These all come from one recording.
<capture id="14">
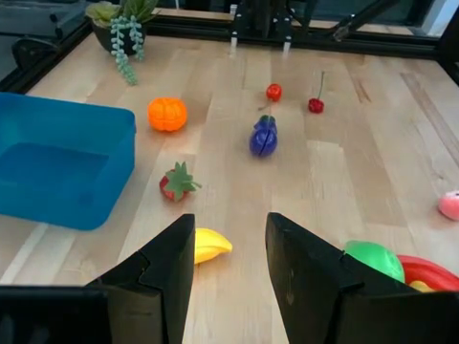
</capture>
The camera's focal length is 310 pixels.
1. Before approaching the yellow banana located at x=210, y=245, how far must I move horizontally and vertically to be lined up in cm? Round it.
0 left and 9 down
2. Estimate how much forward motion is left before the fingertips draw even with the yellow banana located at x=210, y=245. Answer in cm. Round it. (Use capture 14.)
13
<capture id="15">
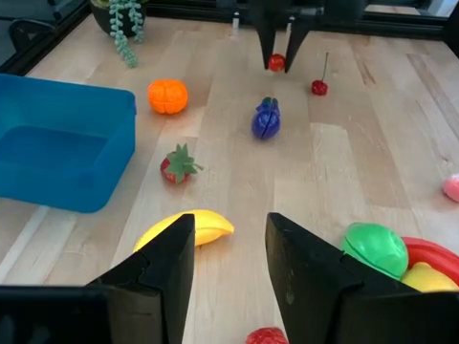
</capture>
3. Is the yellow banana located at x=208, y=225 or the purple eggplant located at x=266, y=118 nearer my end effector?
yellow banana
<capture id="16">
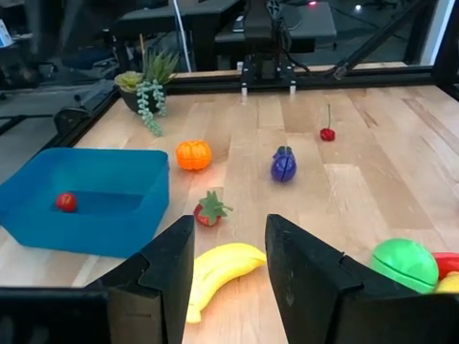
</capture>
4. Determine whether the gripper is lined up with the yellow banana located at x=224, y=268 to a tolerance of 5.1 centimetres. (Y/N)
N
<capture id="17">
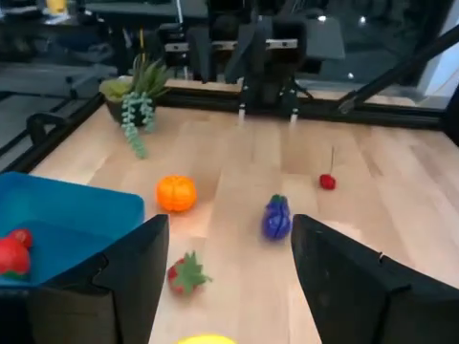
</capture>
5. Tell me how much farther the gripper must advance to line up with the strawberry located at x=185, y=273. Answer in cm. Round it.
15
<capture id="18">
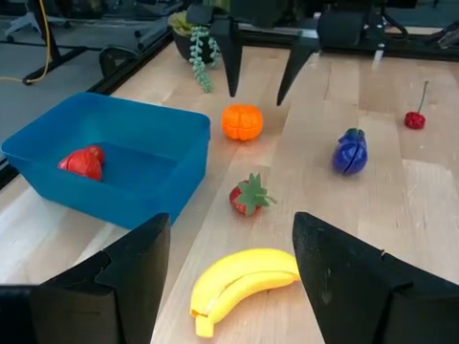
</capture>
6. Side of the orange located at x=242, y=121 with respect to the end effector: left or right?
right
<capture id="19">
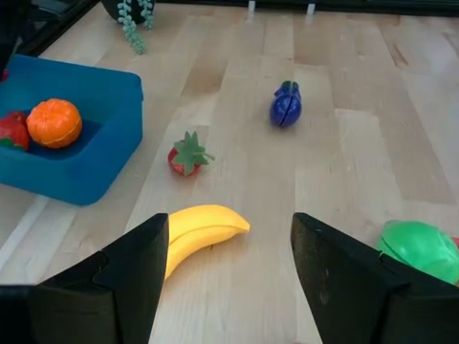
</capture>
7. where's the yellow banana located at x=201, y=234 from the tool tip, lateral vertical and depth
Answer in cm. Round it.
1 left, 6 down and 10 forward
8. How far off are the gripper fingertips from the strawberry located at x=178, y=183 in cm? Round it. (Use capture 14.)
21
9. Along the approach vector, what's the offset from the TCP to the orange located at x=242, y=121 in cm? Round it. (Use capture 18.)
28
